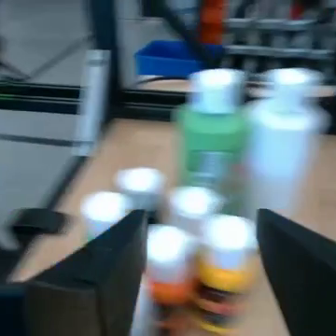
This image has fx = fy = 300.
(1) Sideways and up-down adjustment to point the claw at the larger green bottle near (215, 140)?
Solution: 0.8 inches right / 0.1 inches up
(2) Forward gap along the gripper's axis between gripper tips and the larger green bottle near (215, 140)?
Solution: approximately 4.1 inches
